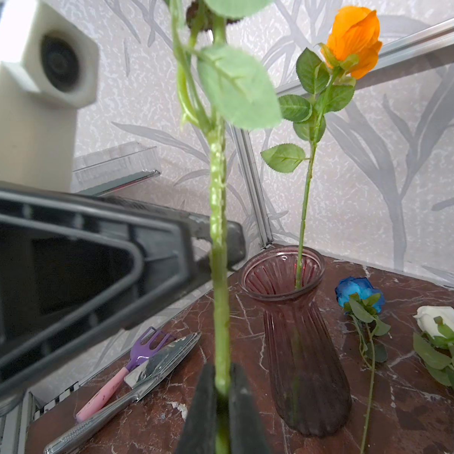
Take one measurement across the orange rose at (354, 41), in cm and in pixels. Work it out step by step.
Actual size ≈ 5.8 cm
Endpoints: (330, 33), (379, 49)
Apparent size = √((379 - 330)² + (49 - 33)²) = 52 px
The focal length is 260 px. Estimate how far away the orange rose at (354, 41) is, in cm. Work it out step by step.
Depth = focal length × actual size / apparent size = 260 × 5.8 / 52 = 29.0 cm
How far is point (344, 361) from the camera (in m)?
0.41
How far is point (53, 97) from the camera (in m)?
0.11
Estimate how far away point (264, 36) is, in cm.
59.4
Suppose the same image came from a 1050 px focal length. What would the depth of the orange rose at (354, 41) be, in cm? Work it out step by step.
Depth = focal length × actual size / apparent size = 1050 × 5.8 / 52 = 117.1 cm
